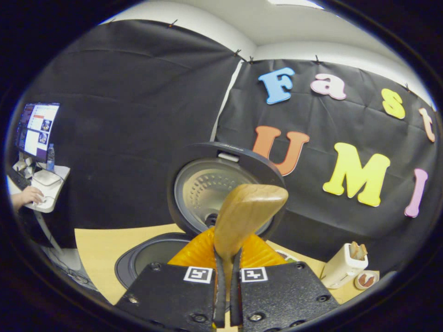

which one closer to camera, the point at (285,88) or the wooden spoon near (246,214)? wooden spoon near (246,214)
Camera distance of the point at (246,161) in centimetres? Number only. 20.6
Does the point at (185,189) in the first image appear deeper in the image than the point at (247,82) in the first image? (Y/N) N
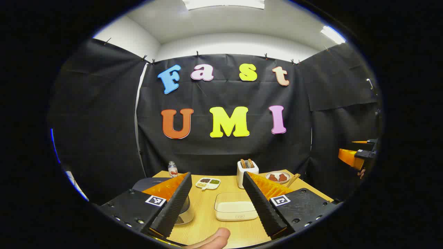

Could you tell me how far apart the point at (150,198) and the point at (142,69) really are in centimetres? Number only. 133.1
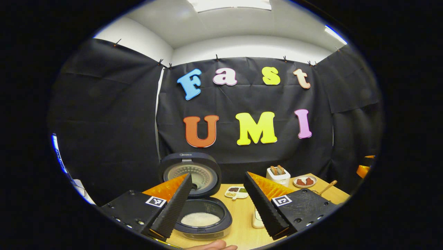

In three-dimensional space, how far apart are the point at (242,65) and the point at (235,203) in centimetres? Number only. 125.0
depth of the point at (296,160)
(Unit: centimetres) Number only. 74.2
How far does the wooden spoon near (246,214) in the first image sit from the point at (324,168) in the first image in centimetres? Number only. 73.7
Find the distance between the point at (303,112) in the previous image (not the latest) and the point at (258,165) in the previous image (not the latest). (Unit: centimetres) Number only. 67.6
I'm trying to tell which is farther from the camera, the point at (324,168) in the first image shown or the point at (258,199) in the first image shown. point at (324,168) in the first image shown
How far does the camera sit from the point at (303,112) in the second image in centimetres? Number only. 78.3
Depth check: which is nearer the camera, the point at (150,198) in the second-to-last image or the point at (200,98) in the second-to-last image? point at (150,198) in the second-to-last image
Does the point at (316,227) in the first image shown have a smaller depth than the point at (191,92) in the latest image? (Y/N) Y
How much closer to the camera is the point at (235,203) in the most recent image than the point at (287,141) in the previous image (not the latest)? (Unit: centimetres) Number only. 34.8
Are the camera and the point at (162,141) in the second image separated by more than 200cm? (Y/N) N
